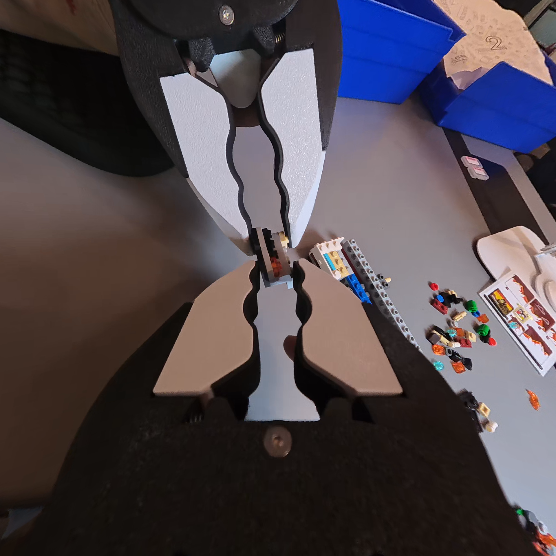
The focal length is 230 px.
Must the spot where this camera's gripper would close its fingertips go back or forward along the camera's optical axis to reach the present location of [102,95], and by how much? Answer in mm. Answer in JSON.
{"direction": "forward", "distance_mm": 48}

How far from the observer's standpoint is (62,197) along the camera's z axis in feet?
0.550

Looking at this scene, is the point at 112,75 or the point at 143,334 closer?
the point at 143,334

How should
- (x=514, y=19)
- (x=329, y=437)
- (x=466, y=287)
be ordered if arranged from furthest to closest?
(x=514, y=19) > (x=466, y=287) > (x=329, y=437)

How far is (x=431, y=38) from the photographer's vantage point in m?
0.311

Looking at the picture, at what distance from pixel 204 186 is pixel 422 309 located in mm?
225

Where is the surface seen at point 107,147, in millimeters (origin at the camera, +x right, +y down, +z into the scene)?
(-129, -98, 176)

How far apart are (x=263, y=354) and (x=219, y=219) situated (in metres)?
0.097

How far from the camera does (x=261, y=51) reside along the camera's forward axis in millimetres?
106

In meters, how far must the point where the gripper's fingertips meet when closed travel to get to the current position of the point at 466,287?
0.247

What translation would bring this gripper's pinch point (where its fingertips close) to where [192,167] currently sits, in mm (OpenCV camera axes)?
(-42, -47, -28)

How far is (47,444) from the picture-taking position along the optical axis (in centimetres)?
11.6

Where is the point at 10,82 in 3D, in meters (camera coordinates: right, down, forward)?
(-0.196, -0.143, 0.171)

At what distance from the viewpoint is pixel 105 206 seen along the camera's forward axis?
17.5 cm

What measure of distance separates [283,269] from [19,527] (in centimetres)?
15.8

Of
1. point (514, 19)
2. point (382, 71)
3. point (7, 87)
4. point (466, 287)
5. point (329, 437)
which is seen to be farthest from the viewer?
point (514, 19)

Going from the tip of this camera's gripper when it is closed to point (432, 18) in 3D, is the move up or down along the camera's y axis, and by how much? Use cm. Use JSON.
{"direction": "up", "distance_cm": 38.1}

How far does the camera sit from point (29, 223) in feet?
0.507

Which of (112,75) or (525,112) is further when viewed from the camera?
(525,112)

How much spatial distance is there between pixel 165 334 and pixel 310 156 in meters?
0.106

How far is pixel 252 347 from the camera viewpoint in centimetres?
7.5

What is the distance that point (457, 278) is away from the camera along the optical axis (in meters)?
0.266

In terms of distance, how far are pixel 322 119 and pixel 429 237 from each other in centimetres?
23.5

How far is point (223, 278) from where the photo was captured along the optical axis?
10.9 centimetres

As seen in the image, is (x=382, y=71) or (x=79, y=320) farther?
(x=382, y=71)

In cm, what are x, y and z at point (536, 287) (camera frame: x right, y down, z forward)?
(32.5, 1.1, 29.3)

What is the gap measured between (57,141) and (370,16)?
34.1 cm
